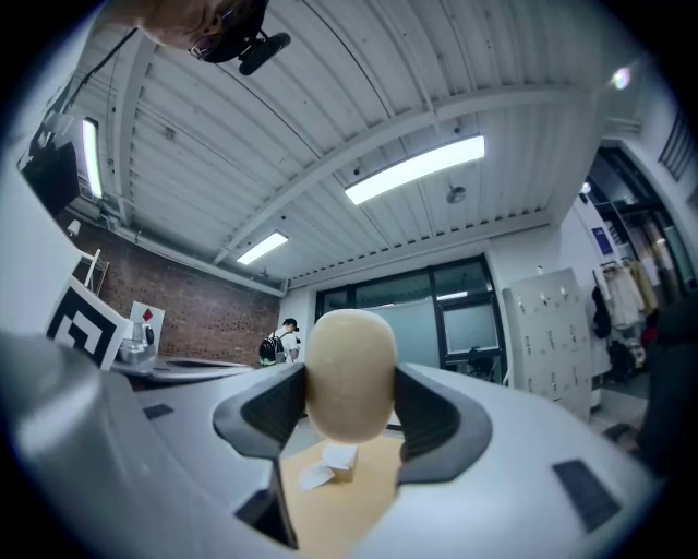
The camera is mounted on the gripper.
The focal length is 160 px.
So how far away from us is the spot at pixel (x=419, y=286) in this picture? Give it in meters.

roughly 2.735 meters

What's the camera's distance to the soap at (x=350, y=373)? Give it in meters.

roughly 0.082 meters

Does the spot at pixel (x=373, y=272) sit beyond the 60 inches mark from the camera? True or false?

true

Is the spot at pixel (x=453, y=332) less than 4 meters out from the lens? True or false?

true

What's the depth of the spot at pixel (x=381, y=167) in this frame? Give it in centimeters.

roughly 140.0 centimeters

